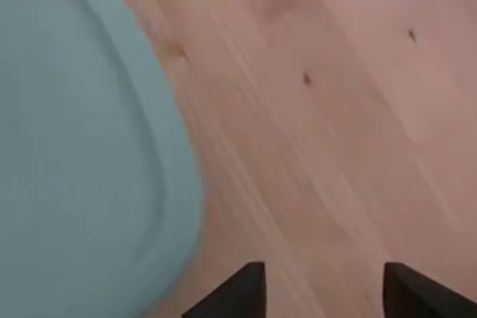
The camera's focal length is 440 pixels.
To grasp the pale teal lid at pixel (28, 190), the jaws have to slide left.
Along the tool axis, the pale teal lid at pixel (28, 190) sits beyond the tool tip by 3 in.
